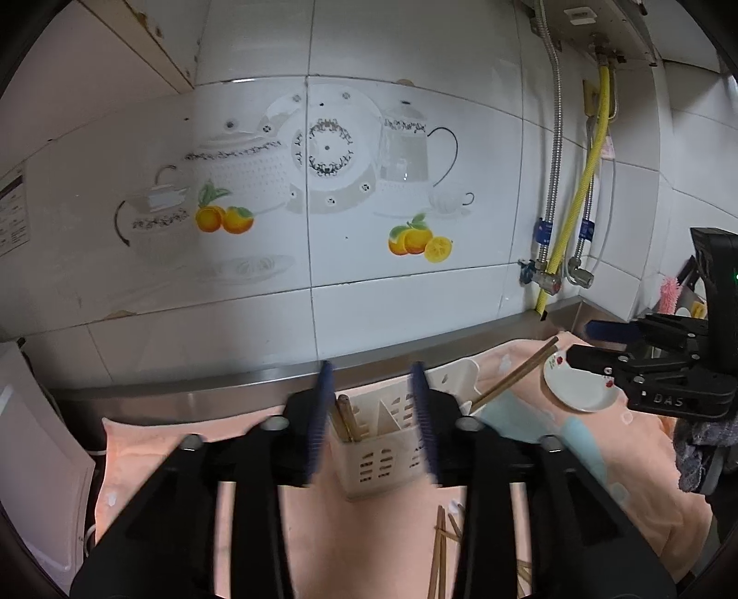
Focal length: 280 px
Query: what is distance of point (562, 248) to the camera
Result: Roughly 0.451 meters.
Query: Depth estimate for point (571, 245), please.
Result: The camera is 0.466 meters from point (571, 245).
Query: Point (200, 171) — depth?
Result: Roughly 0.233 meters from the viewpoint.
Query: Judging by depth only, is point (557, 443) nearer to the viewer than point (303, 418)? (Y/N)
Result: Y
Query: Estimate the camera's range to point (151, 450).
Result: Looks like 0.284 meters.
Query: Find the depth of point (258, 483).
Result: Looks like 0.056 meters.
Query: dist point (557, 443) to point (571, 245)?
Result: Roughly 0.552 meters in a straight line.
